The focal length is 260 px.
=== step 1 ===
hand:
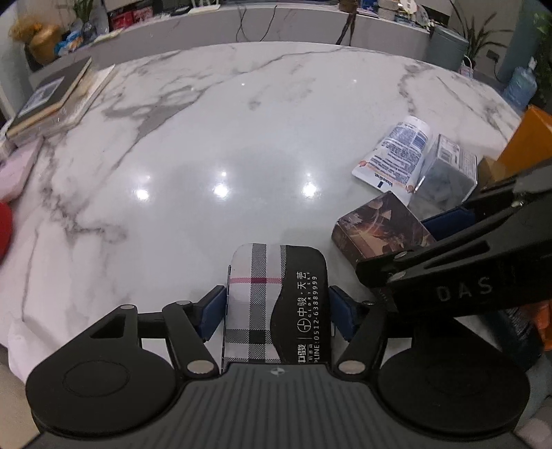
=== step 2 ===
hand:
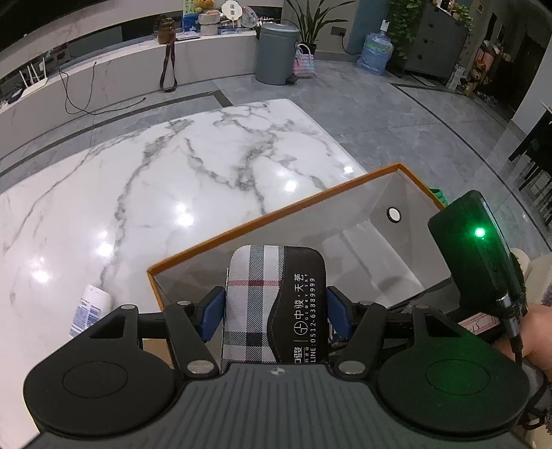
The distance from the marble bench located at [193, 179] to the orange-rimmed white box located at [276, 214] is 22.1 cm.
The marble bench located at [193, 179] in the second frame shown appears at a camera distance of 38.1 cm.
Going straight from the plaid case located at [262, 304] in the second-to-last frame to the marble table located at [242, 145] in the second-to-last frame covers 16.7 cm.
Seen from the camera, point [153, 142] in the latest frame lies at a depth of 42.5 cm.
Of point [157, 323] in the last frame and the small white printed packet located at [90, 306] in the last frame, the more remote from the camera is the small white printed packet located at [90, 306] in the last frame.
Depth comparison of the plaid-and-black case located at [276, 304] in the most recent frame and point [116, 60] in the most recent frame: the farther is point [116, 60] in the most recent frame.
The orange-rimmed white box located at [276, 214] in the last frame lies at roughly 21.3 cm from the camera.
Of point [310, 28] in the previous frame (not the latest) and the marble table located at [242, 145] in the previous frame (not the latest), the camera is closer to the marble table located at [242, 145] in the previous frame (not the latest).
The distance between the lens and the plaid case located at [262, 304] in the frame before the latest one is 13.5 cm.
